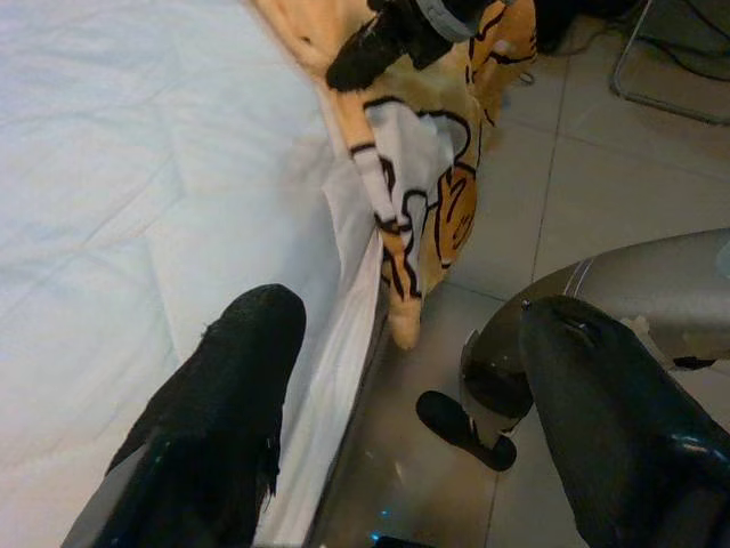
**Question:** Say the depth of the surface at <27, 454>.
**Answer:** 0.190 m, roughly.

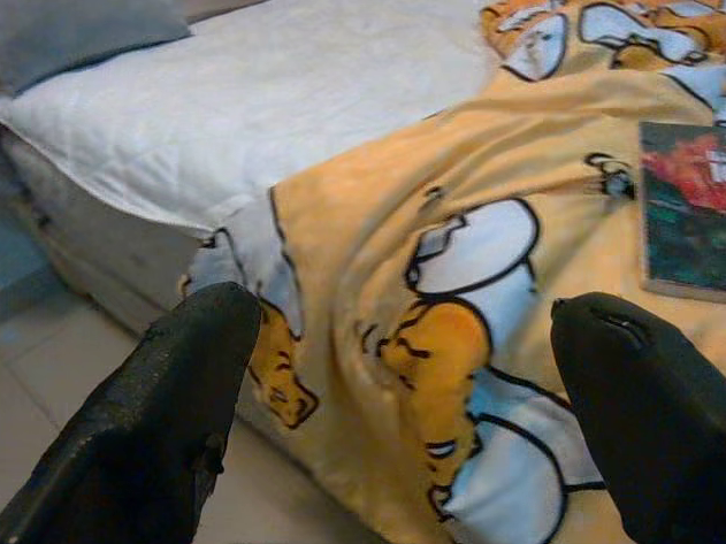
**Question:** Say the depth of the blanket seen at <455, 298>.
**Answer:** 0.333 m, roughly.

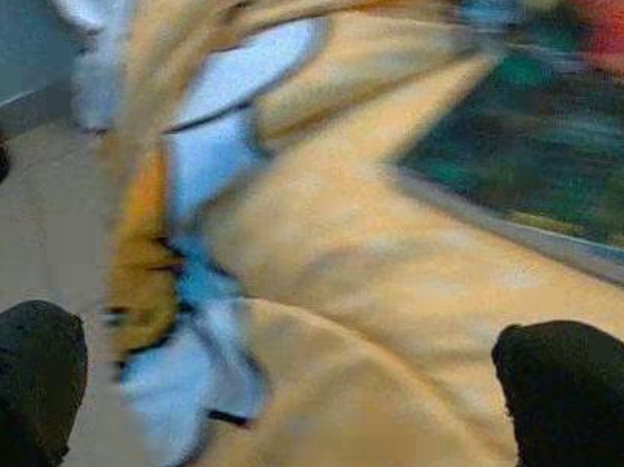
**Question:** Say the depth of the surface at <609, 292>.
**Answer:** 0.209 m, roughly.

